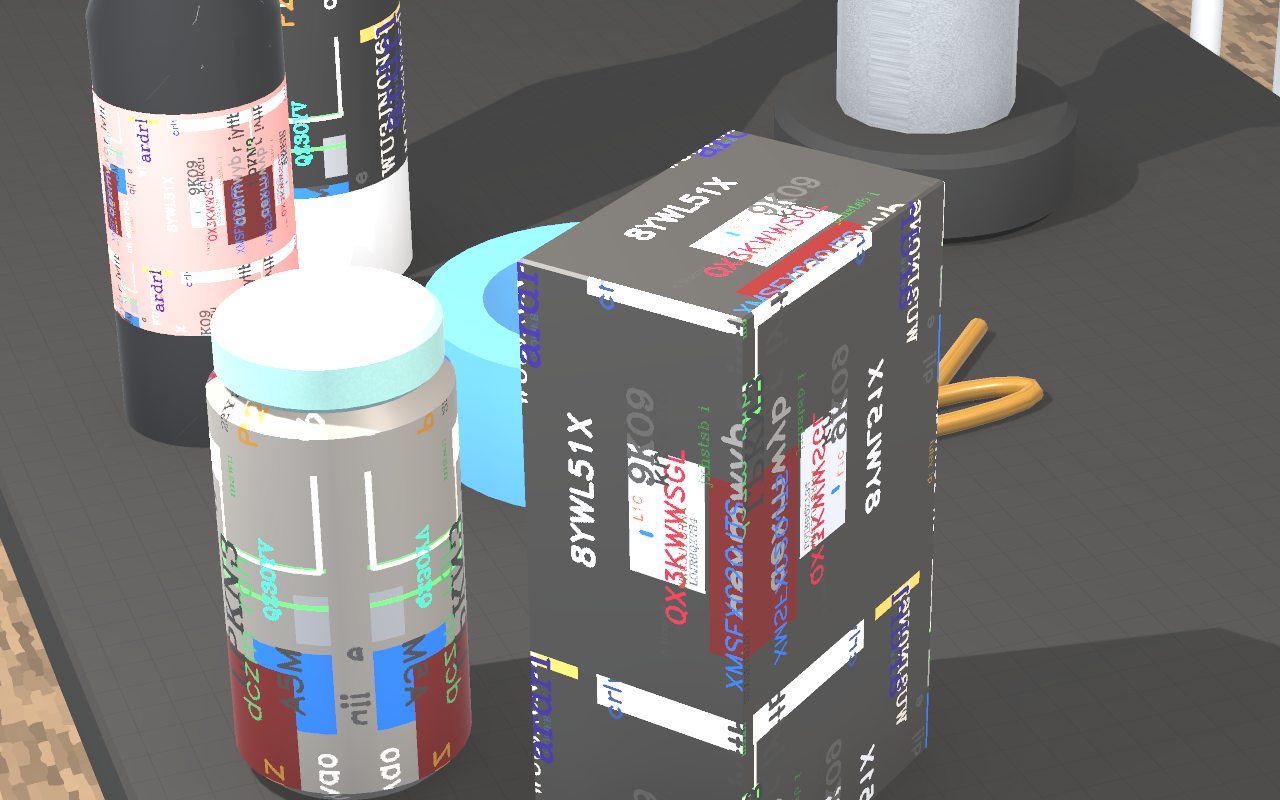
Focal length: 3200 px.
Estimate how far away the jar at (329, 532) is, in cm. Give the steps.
Real size ≈ 6.3 cm
Edge pixels: (218, 538), (462, 527)
Apparent size = √((462 − 218)² + (538 − 527)²) = 244 px
Depth = focal length × real size ÷ apparent size = 3200 × 6.3 ÷ 244 = 82.6 cm
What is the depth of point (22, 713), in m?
2.509
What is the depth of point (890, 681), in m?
0.837
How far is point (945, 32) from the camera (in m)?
1.143
